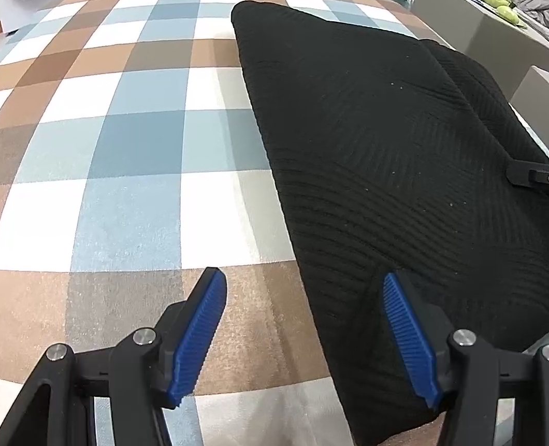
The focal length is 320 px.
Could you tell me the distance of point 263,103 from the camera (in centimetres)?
20.6

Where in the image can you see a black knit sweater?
[391,156]

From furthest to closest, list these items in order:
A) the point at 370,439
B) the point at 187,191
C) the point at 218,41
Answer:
the point at 218,41, the point at 187,191, the point at 370,439

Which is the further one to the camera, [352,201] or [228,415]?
[352,201]

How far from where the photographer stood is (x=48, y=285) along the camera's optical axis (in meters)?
0.14

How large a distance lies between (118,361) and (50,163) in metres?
0.19

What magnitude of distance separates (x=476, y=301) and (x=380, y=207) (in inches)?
2.82

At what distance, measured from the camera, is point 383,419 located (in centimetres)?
11.0

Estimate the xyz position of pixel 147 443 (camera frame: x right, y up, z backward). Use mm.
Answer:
(-26, -44, -49)

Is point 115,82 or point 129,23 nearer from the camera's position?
point 115,82

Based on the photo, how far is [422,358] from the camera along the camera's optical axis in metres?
0.07

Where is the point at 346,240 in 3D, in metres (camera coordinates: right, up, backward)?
(0.033, -0.008, -0.147)

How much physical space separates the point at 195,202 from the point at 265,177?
49 millimetres

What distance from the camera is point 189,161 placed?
0.20 meters

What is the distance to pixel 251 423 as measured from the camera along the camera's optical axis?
127mm

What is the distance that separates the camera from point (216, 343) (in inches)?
5.78

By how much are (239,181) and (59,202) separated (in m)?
0.12

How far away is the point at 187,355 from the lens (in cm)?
8.2

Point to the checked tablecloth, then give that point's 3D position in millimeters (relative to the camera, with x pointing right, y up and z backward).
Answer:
(105, 156), at (-119, 43, -198)
